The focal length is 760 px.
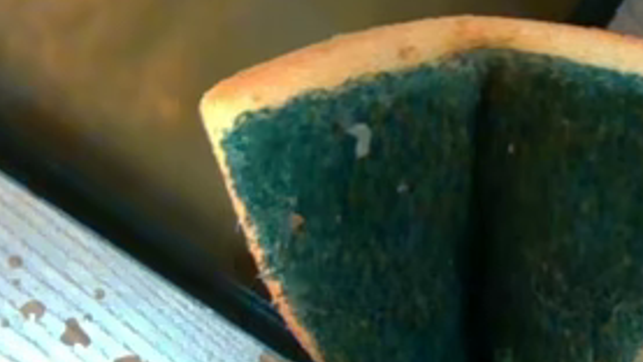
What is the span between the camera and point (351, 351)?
7.1cm

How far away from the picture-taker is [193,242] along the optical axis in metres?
0.27

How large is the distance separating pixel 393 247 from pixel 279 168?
13 mm

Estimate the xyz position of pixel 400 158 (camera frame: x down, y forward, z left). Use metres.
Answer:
(-0.002, 0.071, -0.008)

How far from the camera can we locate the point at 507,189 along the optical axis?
73mm

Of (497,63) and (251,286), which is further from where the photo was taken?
(251,286)

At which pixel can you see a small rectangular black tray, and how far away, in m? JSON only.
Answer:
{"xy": [268, 1], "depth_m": 0.276}

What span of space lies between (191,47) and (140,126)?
1.25 inches

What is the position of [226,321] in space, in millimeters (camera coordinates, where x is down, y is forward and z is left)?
(48, 269, 31)

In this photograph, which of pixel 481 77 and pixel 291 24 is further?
pixel 291 24

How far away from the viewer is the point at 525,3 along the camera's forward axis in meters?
0.28

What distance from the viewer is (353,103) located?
69 millimetres

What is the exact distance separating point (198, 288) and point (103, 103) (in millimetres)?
69

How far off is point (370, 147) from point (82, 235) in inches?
8.54

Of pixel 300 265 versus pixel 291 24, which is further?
pixel 291 24

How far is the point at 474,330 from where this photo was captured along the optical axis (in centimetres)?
7.5

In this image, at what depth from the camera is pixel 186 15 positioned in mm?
275

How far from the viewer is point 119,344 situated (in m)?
0.27
